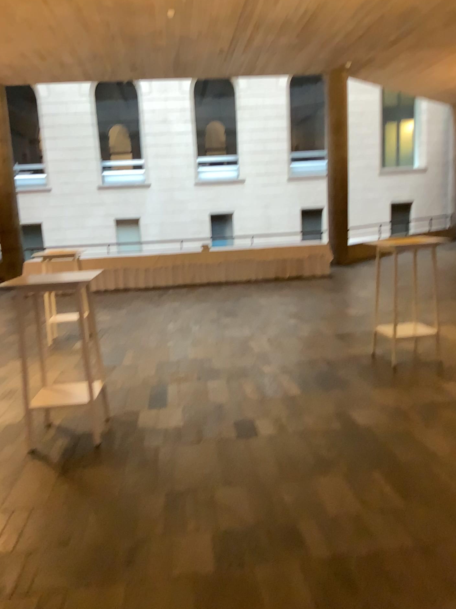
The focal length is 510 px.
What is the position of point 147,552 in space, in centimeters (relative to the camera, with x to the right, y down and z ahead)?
(-38, 118, 246)

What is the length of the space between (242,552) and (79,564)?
758 mm

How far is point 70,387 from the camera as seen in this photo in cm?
397

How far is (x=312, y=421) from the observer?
390 centimetres

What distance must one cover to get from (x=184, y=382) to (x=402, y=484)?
245 centimetres

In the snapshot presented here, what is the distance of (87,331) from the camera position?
3750 mm

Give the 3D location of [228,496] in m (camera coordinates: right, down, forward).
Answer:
(0.00, 1.08, 2.91)

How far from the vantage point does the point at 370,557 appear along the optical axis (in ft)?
7.75

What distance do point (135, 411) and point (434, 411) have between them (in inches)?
93.4

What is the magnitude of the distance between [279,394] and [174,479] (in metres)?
1.60

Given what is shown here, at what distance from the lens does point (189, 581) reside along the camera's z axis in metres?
2.25

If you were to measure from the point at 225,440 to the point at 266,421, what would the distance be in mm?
445

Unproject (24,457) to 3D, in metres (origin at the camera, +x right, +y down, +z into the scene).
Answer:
(-1.40, 1.05, 3.56)

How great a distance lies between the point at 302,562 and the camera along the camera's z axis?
2.35m

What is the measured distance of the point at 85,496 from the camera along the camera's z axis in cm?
300

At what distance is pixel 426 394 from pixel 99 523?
2.87 metres

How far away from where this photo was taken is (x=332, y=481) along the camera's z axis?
9.91 ft

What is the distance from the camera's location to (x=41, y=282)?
357cm
